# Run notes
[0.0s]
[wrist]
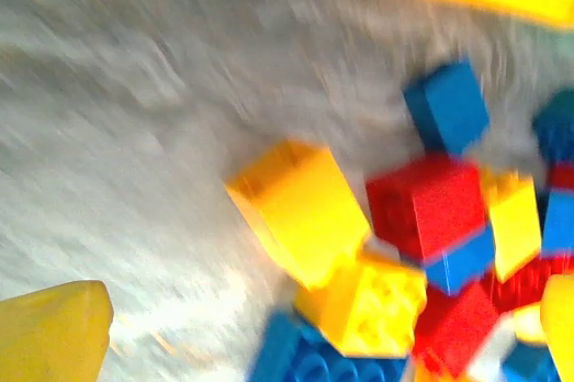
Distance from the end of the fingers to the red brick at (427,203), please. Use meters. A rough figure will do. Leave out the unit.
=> 0.09
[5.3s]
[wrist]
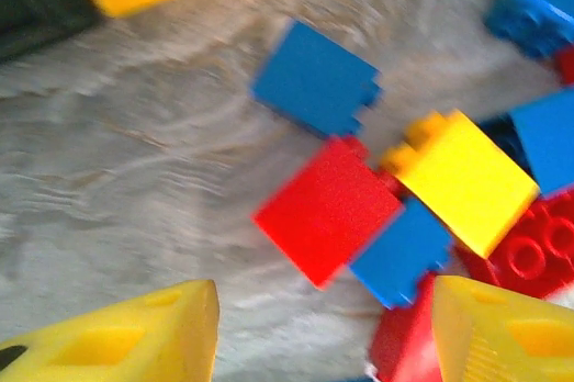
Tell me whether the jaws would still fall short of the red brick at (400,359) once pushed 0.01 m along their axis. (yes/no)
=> Yes.
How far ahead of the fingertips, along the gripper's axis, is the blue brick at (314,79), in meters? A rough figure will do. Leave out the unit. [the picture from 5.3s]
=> 0.08
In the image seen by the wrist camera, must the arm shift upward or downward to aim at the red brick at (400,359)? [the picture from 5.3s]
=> down
